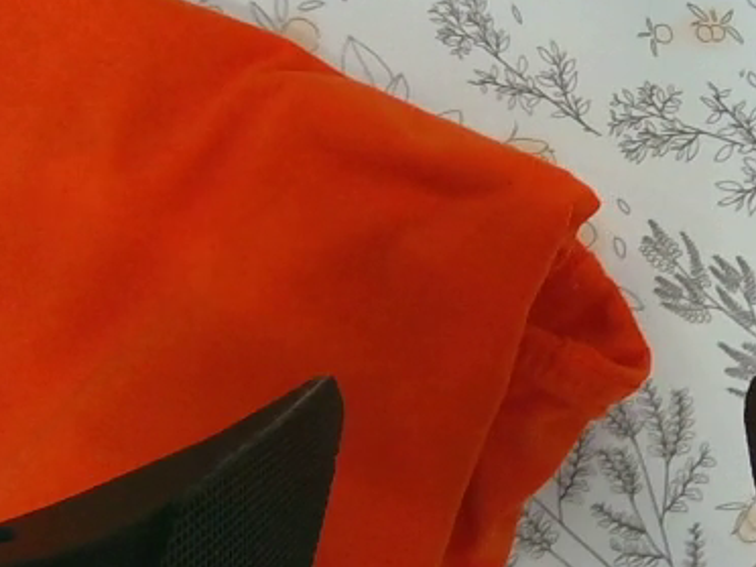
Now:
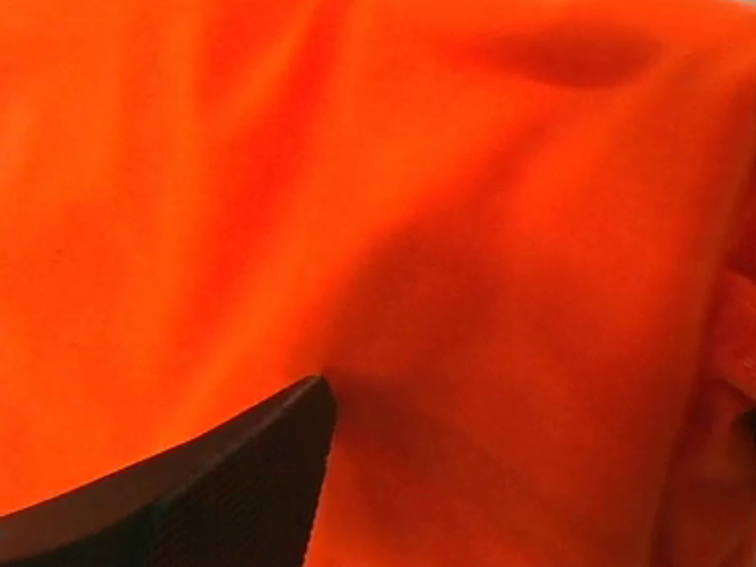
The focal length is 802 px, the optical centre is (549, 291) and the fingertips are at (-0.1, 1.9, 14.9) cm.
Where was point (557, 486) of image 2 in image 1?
[393, 464]
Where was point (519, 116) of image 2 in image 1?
[395, 209]
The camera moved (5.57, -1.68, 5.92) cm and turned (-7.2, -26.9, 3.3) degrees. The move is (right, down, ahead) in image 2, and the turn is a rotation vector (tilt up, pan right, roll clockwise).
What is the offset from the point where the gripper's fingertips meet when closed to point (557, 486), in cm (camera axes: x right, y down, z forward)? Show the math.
In image 1: (393, 464)
Lens distortion: small
Corrected for the turn = (393, 464) rotated by (7.2, 26.9, -3.3) degrees = (784, 359)
Parallax in x = 784 - 557 = 227 px
Pixels from centre = 784 - 549 = 235 px
Depth = (focal length * move right - pixels from centre * move ahead) / parallax = (802 * 5.57 - 235 * 5.92) / 227 = (4467.14 - 1391.2) / 227 = 3075.94 / 227 = 13.6 cm
Right of the camera = (x - centre x) * depth / focal length = (557 - 549) * 13.6 / 802 = 0.1 cm
Down from the camera = (y - centre y) * depth / focal length = (486 - 291) * 13.6 / 802 = 3.3 cm
From the fingertips = (right, down, depth) - fingertips = (0.1, 3.3, 13.6) - (-0.1, 1.9, 14.9) = (0.2, 1.4, -1.3) cm
Would the fingertips close on that exact spot? yes
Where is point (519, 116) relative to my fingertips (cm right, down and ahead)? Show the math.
In image 1: (395, 209)
Lens distortion: small
Corrected for the turn = (395, 209) rotated by (7.2, 26.9, -3.3) degrees = (773, 99)
Parallax in x = 773 - 519 = 254 px
Pixels from centre = 773 - 549 = 224 px
Depth = (focal length * move right - pixels from centre * move ahead) / parallax = (802 * 5.57 - 224 * 5.92) / 254 = (4467.14 - 1326.08) / 254 = 3141.06 / 254 = 12.4 cm
Right of the camera = (x - centre x) * depth / focal length = (519 - 549) * 12.4 / 802 = -0.5 cm
Down from the camera = (y - centre y) * depth / focal length = (116 - 291) * 12.4 / 802 = -2.7 cm
From the fingertips = (right, down, depth) - fingertips = (-0.5, -2.7, 12.4) - (-0.1, 1.9, 14.9) = (-0.4, -4.6, -2.5) cm
Would the fingertips close on that exact spot? no
